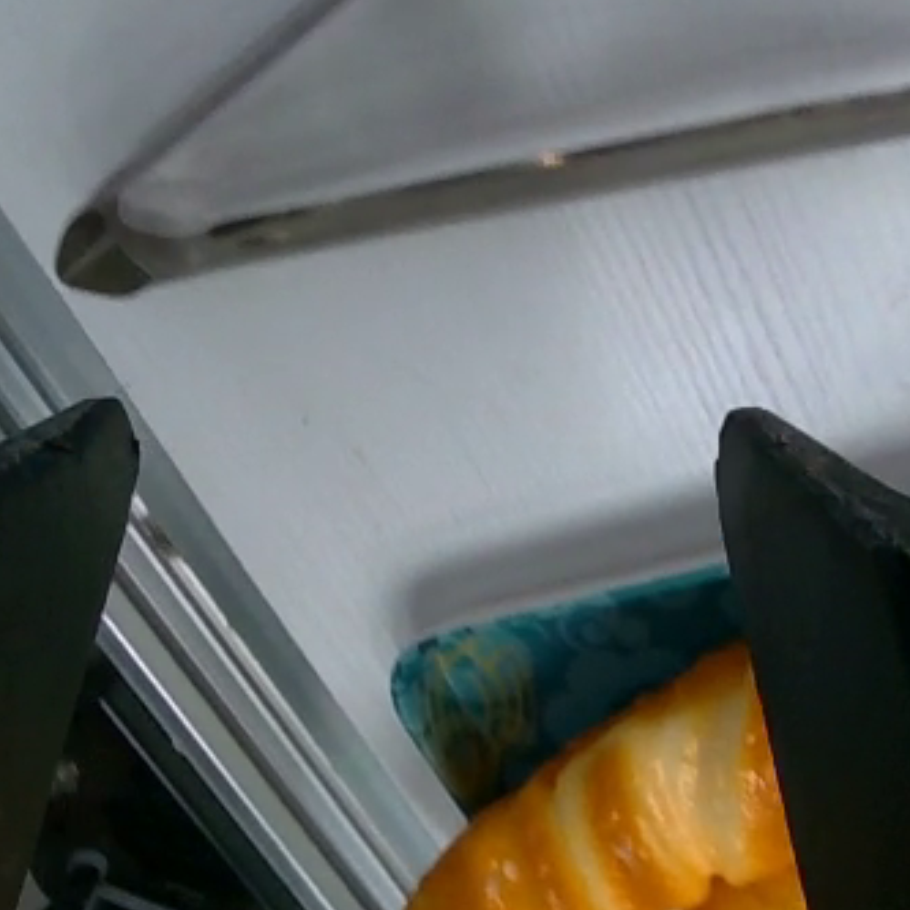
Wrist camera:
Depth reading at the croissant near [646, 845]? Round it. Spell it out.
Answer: twenty-one centimetres
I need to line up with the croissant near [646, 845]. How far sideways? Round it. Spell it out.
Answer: four centimetres to the right
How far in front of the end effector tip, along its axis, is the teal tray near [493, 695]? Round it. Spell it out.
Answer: one centimetre
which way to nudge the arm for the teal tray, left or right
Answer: right
